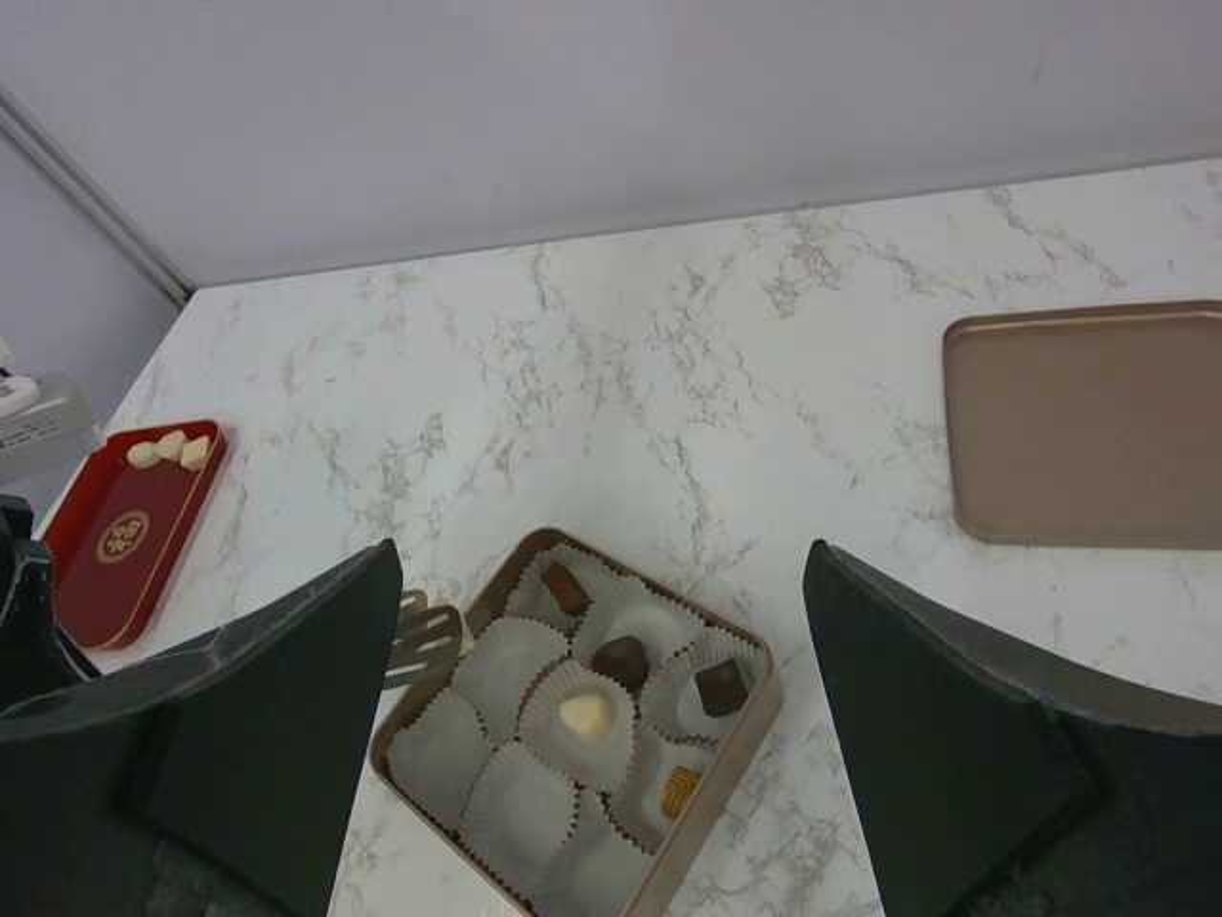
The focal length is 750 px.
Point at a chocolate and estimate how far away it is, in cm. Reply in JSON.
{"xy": [621, 660], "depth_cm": 45.8}
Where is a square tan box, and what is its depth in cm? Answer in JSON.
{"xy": [760, 707], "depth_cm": 40.6}
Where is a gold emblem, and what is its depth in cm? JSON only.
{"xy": [121, 539], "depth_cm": 69.7}
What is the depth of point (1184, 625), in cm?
40.0
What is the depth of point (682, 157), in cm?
69.1
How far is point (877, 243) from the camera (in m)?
0.63
